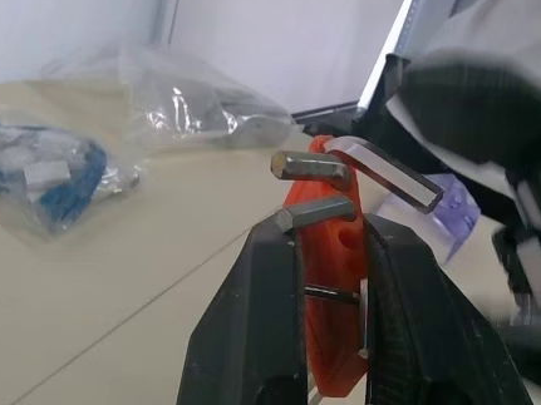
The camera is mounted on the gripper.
Depth estimate for the red holder located at column 334, row 336, please.
9.3 cm
Depth estimate for the spot at column 283, row 247, please.
8.0 cm
Depth estimate for the spot at column 33, row 246, please.
39.0 cm
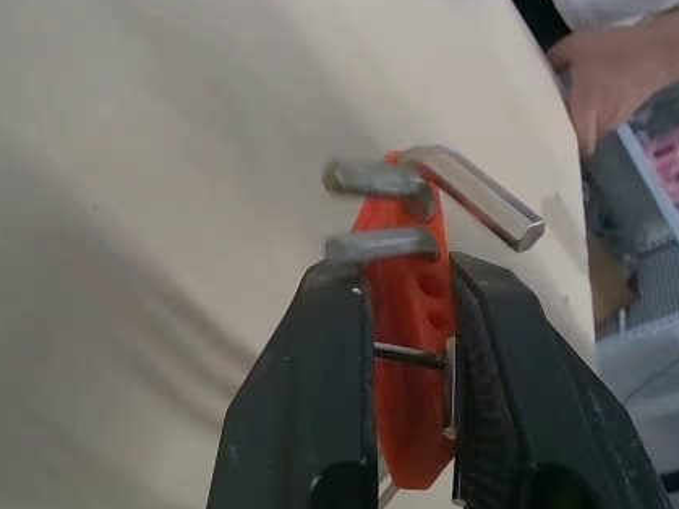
Depth estimate for the red hex key holder located at column 405, row 313, please.
9.5 cm
Depth estimate for the bent hex key located at column 475, row 188, please.
10.6 cm
Depth estimate for the spot at column 172, row 466, please.
11.0 cm
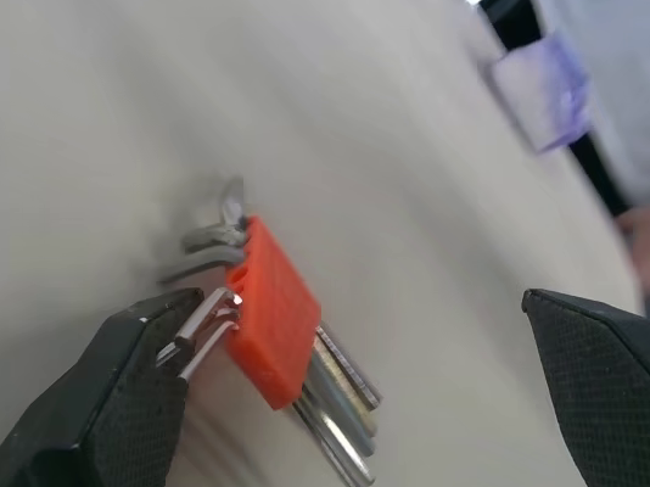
Depth estimate for the hex key holder located at column 274, row 317, please.
9.7 cm
Depth estimate for the spot at column 308, row 336, please.
10.6 cm
Depth estimate for the spot at column 239, row 169, please.
13.9 cm
